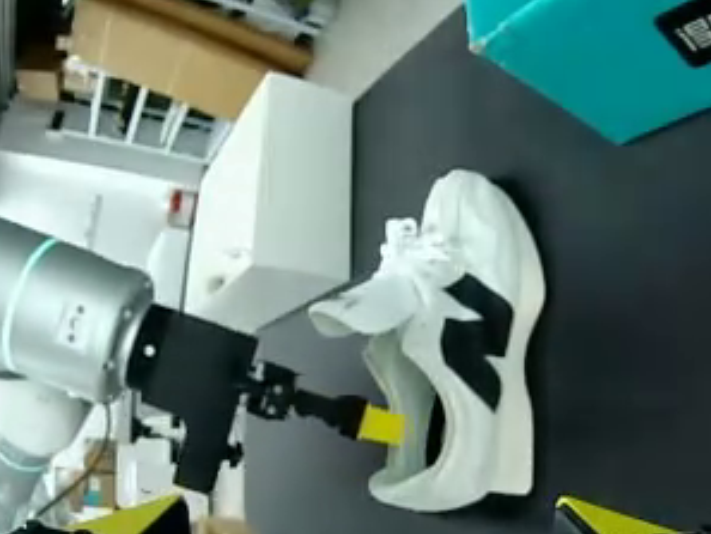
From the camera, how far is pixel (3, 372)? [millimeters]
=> Approximately 325 mm.
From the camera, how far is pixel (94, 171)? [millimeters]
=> Approximately 4632 mm.
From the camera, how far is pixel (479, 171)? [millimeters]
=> Approximately 491 mm.
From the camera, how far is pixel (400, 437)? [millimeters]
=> Approximately 338 mm.
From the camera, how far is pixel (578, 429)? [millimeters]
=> Approximately 333 mm.
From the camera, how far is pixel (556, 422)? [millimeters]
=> Approximately 351 mm.
